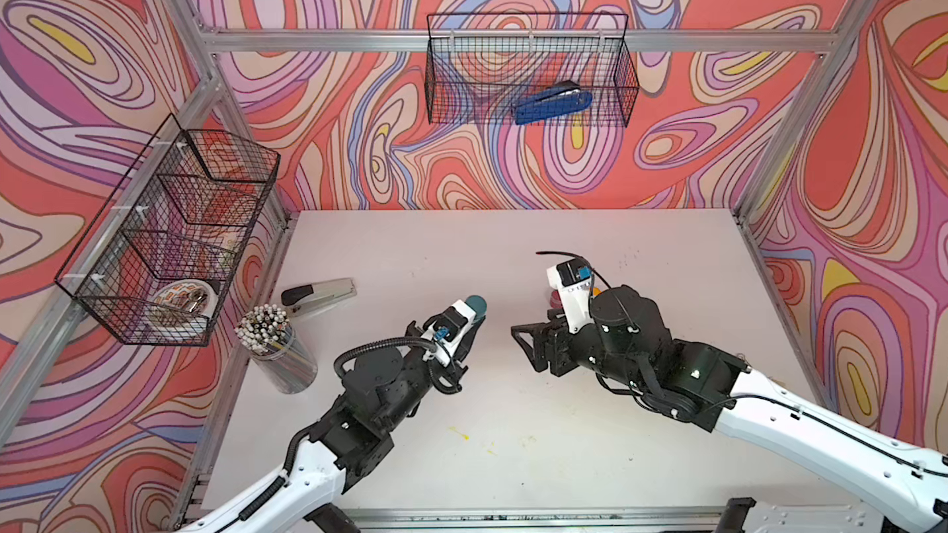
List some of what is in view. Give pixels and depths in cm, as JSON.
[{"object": "grey stapler", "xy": [328, 293], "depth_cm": 104.9}]
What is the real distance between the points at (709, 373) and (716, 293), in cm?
62.9
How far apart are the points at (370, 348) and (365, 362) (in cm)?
7.2
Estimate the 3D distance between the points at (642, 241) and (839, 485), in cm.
96.7
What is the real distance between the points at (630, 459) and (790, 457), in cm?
41.5
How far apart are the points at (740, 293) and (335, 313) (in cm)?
89.0
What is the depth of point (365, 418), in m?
0.586
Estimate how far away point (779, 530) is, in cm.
59.4
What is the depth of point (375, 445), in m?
0.580
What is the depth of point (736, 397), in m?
0.488
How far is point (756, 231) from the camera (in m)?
1.227
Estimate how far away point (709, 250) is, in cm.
115.4
